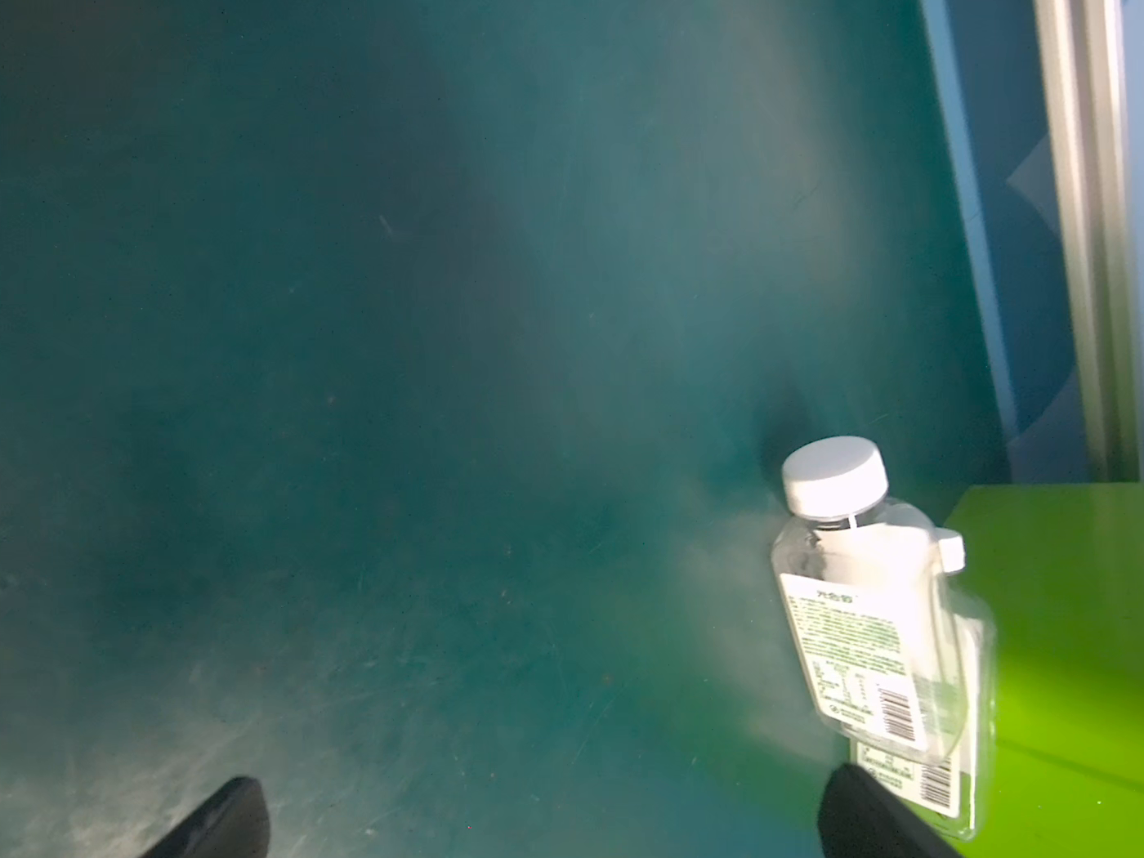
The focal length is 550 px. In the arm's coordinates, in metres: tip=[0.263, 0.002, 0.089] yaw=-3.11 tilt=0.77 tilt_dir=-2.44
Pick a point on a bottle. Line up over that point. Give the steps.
Bottle: at (857, 551)
Where the gripper would land: (365, 658)
Gap right in the image ≈ 0.210 m
Gap up in the image ≈ 0.013 m
Image right, in the arm's axes = (cos(yaw), sin(yaw)) = (cos(-3.11), sin(-3.11)) = (-1.000, -0.032)
Image up, in the arm's axes = (-sin(yaw), cos(yaw)) = (0.032, -1.000)
Move = gap right · image right + gap up · image up = 0.210 · (-1.000, -0.032) + 0.013 · (0.032, -1.000) = (-0.210, -0.020) m
Goal = tip + move = (0.263, 0.002) + (-0.210, -0.020) = (0.053, -0.018) m
Length of the move = √((-0.210)² + (-0.020)²) = 0.211 m
Lined up before the move (within 0.02 m)? 0.211 ≥ 0.02, so no
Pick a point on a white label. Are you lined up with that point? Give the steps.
White label: at (841, 617)
Where the gripper would land: (365, 658)
Gap right in the image ≈ 0.211 m
Gap up in the image ≈ -0.017 m (as if seen from straight overhead; perspective puts the point's pixel above the landing spot)
Image right, in the arm's axes = (cos(yaw), sin(yaw)) = (cos(-3.11), sin(-3.11)) = (-1.000, -0.032)
Image up, in the arm's axes = (-sin(yaw), cos(yaw)) = (0.032, -1.000)
Move = gap right · image right + gap up · image up = 0.211 · (-1.000, -0.032) + (-0.017) · (0.032, -1.000) = (-0.212, 0.010) m
Goal = tip + move = (0.263, 0.002) + (-0.212, 0.010) = (0.051, 0.012) m
Length of the move = √((-0.212)² + 0.010²) = 0.212 m
Lined up (within 0.02 m)? 0.212 ≥ 0.02, so no
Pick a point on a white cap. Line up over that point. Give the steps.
White cap: at (836, 477)
Where the gripper would land: (365, 658)
Gap right in the image ≈ 0.196 m
Gap up in the image ≈ 0.045 m
Image right, in the arm's axes = (cos(yaw), sin(yaw)) = (cos(-3.11), sin(-3.11)) = (-1.000, -0.032)
Image up, in the arm's axes = (-sin(yaw), cos(yaw)) = (0.032, -1.000)
Move = gap right · image right + gap up · image up = 0.196 · (-1.000, -0.032) + 0.045 · (0.032, -1.000) = (-0.195, -0.051) m
Goal = tip + move = (0.263, 0.002) + (-0.195, -0.051) = (0.068, -0.049) m
Length of the move = √((-0.195)² + (-0.051)²) = 0.202 m
Lined up before the move (within 0.02 m)? 0.202 ≥ 0.02, so no
